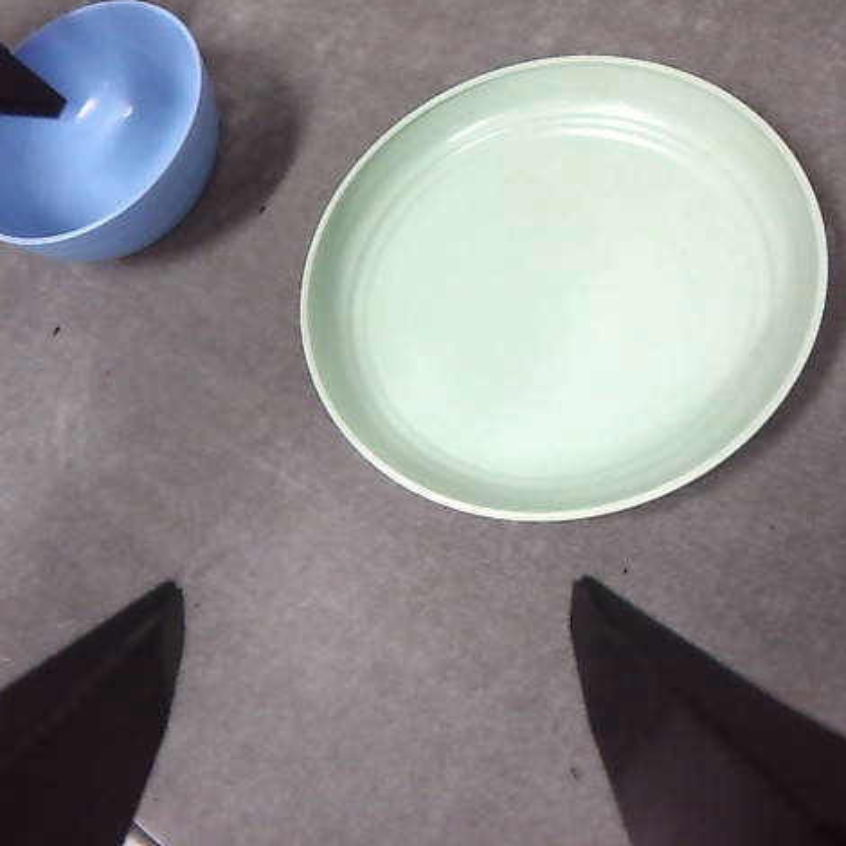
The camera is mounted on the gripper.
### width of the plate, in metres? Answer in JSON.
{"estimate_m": 0.200}

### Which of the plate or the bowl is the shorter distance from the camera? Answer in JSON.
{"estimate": "plate"}

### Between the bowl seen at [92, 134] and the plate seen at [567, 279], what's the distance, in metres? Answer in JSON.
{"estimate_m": 0.269}

